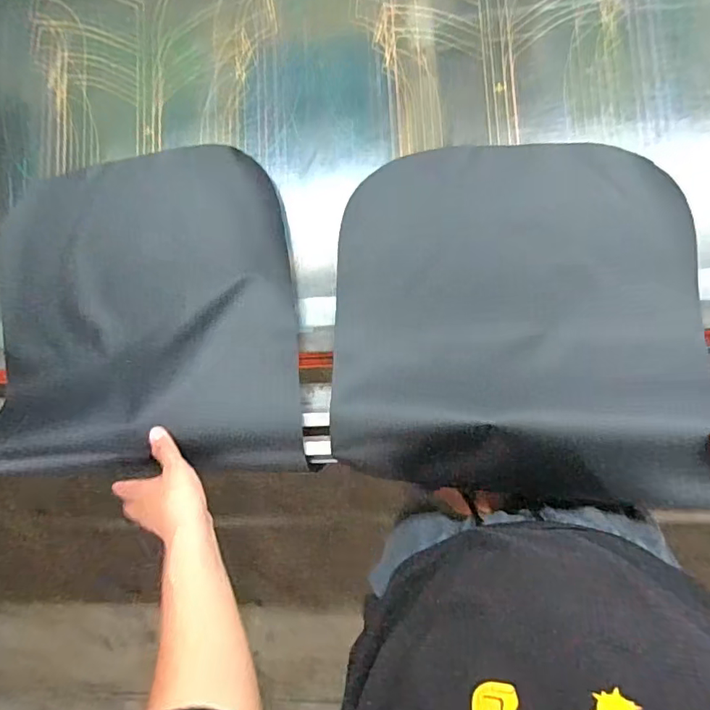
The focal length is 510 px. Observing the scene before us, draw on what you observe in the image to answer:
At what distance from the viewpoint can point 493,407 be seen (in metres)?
0.635

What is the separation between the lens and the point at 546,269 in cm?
60.9

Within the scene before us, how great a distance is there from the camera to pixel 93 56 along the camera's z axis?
0.727 m

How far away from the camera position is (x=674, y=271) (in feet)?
1.881

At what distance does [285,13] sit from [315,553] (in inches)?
44.45

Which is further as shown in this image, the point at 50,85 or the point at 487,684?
the point at 50,85

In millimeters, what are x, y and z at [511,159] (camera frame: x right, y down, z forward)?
(197, -245, 632)

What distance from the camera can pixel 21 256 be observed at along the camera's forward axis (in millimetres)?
719

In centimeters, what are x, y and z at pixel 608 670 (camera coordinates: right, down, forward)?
(13.5, 16.8, 27.8)

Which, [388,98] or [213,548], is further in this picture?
[388,98]

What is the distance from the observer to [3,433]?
0.681 metres

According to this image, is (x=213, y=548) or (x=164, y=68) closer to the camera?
(x=213, y=548)

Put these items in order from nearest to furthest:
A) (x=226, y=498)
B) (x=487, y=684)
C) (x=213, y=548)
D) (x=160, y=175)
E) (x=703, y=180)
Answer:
(x=487, y=684) < (x=213, y=548) < (x=703, y=180) < (x=160, y=175) < (x=226, y=498)

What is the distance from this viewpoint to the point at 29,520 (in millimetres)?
1595

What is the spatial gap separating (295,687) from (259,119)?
3.922 ft

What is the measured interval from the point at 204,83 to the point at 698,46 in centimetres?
63.5

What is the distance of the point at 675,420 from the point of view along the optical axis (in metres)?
0.563

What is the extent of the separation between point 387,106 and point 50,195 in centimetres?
50.1

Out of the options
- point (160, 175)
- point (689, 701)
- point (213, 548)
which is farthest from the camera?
point (160, 175)

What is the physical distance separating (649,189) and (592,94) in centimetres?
14.1

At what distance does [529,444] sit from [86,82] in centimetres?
79.2

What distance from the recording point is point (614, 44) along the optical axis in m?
0.623

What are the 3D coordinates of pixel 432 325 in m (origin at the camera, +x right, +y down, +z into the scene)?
(0.098, -0.037, 0.637)
